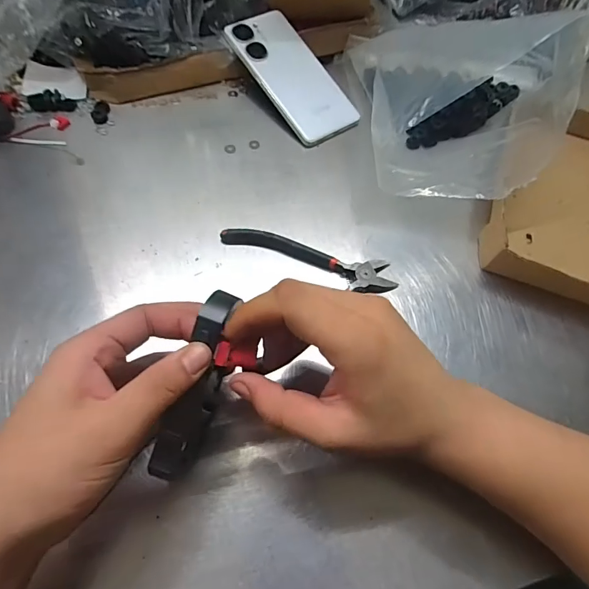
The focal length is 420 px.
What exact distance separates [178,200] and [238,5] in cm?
24.8

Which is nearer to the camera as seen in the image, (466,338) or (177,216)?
(466,338)

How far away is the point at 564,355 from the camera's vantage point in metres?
0.331

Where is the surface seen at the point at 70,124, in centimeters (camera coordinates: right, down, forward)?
(-22.8, -17.3, 42.3)

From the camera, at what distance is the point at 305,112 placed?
43.4cm

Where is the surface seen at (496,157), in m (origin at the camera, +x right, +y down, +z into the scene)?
(0.194, -0.132, 0.399)

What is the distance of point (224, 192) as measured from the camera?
1.294 ft

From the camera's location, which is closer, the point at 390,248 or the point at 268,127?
the point at 390,248

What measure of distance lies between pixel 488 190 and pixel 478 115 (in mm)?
137

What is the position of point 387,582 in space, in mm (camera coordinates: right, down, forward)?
(57, 175, 254)

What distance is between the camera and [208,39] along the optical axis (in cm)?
45.1

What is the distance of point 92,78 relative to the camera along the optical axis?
16.85 inches

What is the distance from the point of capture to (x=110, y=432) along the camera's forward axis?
0.608 feet

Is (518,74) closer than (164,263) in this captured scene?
No

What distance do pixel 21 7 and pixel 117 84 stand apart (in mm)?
115

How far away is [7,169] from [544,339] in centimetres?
49.5

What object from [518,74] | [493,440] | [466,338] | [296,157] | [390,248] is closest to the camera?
[493,440]

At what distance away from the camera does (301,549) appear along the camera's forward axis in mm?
258

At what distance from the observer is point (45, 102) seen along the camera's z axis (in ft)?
1.391

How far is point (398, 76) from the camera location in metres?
0.499

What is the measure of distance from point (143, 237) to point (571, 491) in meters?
0.347

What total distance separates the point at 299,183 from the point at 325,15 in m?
0.244

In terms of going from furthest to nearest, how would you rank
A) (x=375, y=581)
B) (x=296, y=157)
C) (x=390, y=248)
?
(x=296, y=157) → (x=390, y=248) → (x=375, y=581)
